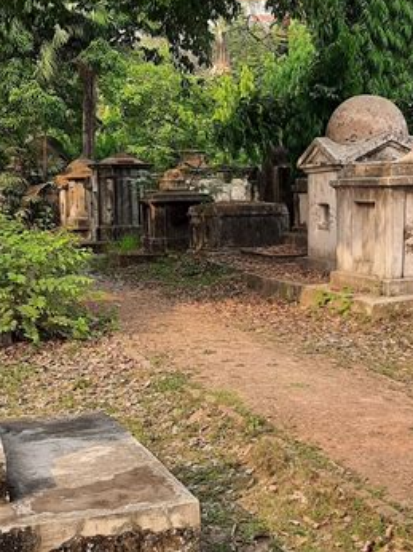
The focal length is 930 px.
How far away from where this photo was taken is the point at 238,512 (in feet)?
14.8

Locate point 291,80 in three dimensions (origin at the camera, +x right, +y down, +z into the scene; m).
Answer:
(1.79, -4.11, 19.57)

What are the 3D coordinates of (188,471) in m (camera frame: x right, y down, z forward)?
(-0.10, 1.10, 5.21)

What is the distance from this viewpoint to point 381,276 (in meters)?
10.5

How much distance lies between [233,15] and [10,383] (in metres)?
7.59

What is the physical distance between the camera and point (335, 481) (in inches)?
180

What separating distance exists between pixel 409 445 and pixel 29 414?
274cm

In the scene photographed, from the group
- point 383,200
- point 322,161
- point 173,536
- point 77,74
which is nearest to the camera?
point 173,536

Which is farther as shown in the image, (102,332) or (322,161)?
(322,161)

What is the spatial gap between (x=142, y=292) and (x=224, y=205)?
18.4ft

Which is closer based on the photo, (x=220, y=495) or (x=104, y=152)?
(x=220, y=495)

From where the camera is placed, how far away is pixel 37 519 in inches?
120

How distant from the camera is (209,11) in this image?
483 inches

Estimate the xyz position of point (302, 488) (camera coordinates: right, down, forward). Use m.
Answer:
(0.48, 1.07, 4.62)

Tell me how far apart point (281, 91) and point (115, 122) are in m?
11.3

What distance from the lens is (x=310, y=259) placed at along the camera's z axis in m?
14.7

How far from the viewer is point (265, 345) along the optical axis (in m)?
8.91

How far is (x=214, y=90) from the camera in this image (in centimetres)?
2850

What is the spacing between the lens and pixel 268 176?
2091 centimetres

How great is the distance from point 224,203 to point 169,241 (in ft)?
4.54

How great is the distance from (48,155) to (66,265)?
23014mm

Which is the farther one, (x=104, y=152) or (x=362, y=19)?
(x=104, y=152)

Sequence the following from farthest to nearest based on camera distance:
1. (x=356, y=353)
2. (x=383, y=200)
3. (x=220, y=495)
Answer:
(x=383, y=200) → (x=356, y=353) → (x=220, y=495)
